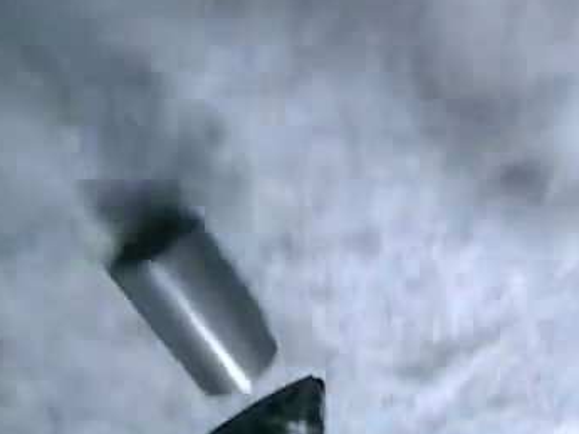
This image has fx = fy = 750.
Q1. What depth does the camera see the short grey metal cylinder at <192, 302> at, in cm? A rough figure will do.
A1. approx. 15 cm

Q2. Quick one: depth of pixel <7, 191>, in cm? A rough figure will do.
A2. approx. 15 cm

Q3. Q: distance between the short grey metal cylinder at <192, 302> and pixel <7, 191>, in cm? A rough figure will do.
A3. approx. 4 cm

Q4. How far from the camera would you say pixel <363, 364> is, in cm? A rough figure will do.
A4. approx. 16 cm

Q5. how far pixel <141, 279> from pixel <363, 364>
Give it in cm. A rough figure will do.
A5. approx. 5 cm

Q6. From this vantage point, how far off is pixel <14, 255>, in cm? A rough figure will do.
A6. approx. 16 cm

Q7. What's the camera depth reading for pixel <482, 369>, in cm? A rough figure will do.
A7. approx. 16 cm

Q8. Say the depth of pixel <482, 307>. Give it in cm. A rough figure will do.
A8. approx. 15 cm

